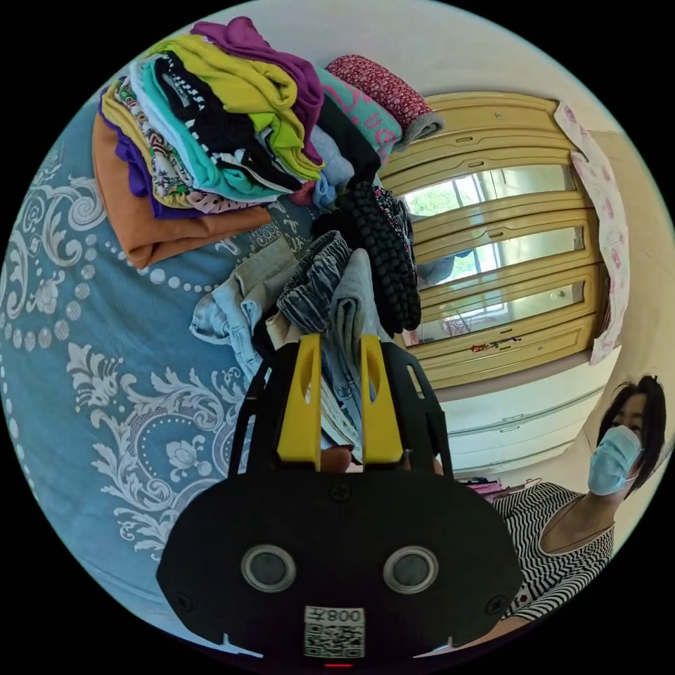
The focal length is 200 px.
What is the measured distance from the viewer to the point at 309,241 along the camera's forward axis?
2.011ft

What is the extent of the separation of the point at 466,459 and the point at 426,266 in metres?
2.728

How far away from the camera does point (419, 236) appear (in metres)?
1.105

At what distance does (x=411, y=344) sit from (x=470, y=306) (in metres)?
0.611

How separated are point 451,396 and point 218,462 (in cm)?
200.8

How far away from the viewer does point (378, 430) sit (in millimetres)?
70

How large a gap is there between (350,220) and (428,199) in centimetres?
82.3

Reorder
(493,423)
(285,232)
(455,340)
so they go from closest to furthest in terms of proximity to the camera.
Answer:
1. (285,232)
2. (455,340)
3. (493,423)

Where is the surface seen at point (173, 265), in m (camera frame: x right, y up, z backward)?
(-0.269, 0.127, -0.232)

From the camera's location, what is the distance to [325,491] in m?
0.047

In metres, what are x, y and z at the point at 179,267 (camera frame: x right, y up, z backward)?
(-0.263, 0.126, -0.242)

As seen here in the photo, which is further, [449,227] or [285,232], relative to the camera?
[449,227]

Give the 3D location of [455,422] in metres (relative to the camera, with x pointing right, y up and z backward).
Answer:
(1.315, -0.884, -1.921)

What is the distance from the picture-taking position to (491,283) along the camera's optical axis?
113.1 cm

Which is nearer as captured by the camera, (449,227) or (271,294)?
(271,294)

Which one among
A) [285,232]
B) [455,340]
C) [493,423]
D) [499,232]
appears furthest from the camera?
[493,423]

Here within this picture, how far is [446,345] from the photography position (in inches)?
59.78

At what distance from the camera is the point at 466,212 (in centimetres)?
91.4

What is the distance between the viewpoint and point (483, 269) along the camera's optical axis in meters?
1.121

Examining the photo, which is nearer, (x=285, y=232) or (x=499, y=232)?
(x=285, y=232)

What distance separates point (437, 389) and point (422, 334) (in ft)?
2.094

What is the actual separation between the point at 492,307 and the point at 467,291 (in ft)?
0.894

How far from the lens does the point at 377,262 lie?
1.911ft
